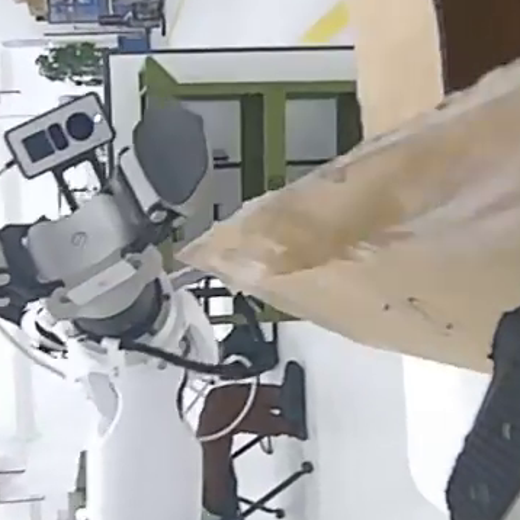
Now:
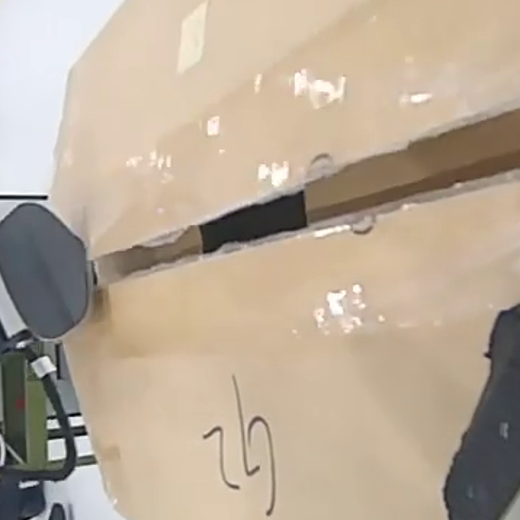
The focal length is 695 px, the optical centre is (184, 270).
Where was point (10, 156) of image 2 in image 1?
[252, 12]
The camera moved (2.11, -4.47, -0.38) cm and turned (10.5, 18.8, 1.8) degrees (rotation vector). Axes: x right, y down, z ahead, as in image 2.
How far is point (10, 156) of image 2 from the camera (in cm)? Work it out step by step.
Same point in image 1: (252, 12)
Lens distortion: small
Corrected for the turn = (252, 12) rotated by (-10.5, -18.8, -1.8) degrees = (16, 147)
Parallax in y = 147 - 156 = -9 px, too small to triangulate
Estimated depth: about 358.0 cm
